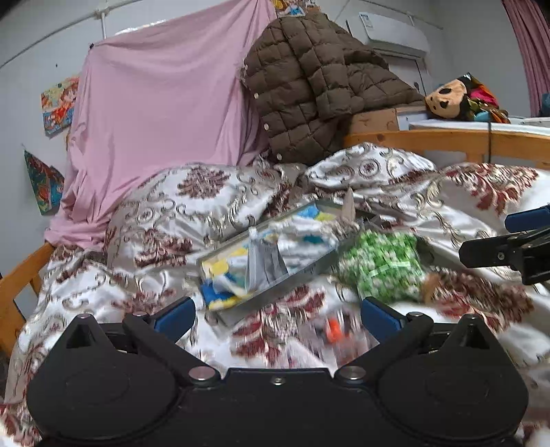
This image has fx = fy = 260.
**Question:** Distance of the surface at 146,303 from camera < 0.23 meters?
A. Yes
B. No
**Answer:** B

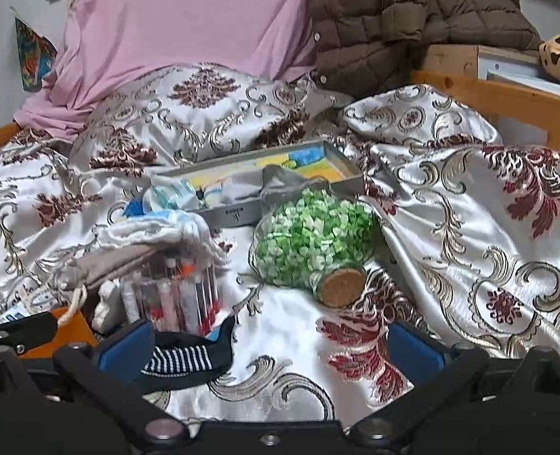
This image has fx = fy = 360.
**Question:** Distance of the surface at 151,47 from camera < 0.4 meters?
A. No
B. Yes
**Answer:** A

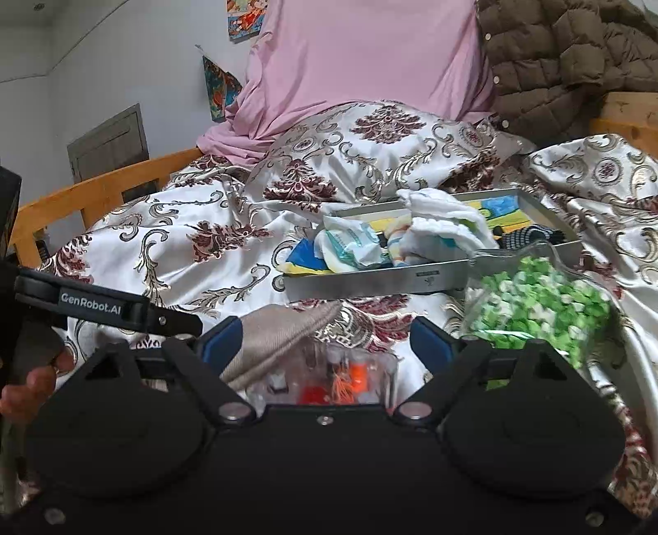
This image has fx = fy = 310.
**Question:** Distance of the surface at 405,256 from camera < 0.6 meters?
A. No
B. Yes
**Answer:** B

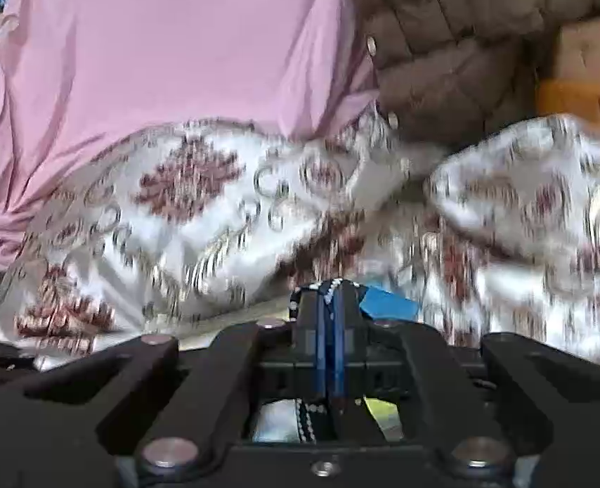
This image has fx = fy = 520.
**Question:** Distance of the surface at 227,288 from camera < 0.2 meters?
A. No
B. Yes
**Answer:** A

